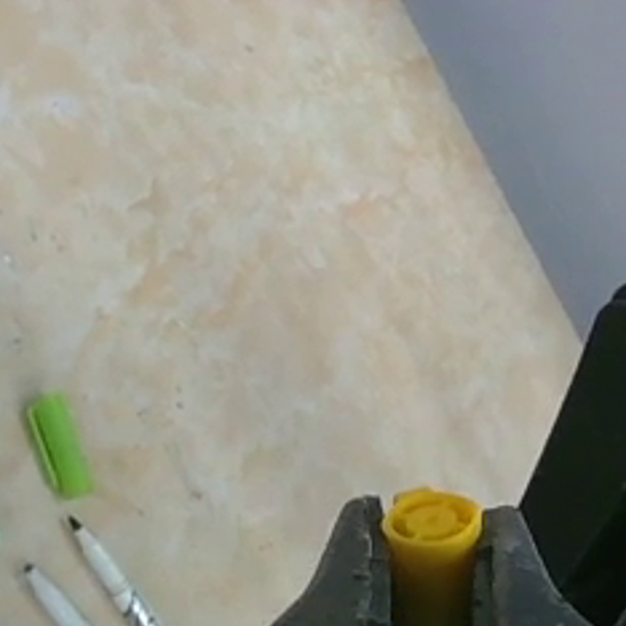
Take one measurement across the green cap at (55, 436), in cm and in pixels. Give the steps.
True size ≈ 3.9 cm
Edges: (43, 398), (74, 495)
Size in the image = √((74 - 43)² + (495 - 398)²) = 102 px
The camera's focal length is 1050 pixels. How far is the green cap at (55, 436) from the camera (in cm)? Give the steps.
Distance = focal length × true size / size in the image = 1050 × 3.9 / 102 = 40.1 cm
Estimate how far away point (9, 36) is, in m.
0.450
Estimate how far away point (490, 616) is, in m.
0.103
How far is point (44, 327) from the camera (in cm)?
42.2
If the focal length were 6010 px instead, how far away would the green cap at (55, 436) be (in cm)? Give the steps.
Distance = focal length × true size / size in the image = 6010 × 3.9 / 102 = 229.8 cm
